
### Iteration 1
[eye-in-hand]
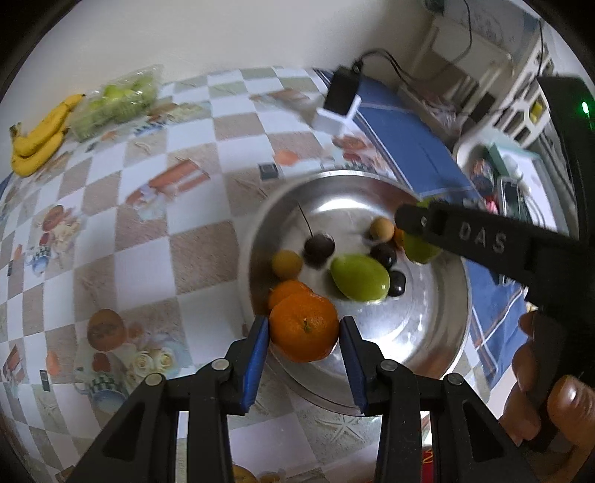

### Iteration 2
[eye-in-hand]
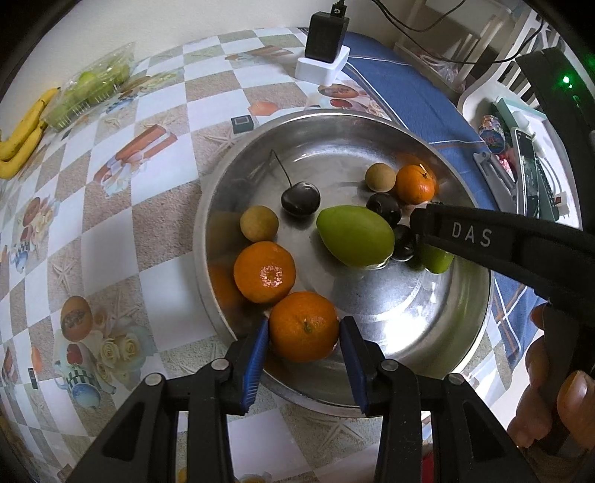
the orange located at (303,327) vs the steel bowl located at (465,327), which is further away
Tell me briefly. The farther one is the steel bowl.
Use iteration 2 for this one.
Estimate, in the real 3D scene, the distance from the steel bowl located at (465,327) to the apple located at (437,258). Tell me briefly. Roughly 2.5 in.
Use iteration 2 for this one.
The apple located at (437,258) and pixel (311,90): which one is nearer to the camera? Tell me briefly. The apple located at (437,258) is nearer.
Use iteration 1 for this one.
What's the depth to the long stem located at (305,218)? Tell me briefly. Roughly 8.6 in from the viewpoint.
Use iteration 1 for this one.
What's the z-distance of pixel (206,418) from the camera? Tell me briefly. Pixel (206,418) sits about 1.8 in away.
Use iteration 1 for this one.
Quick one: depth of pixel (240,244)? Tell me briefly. The depth is 8.1 in.
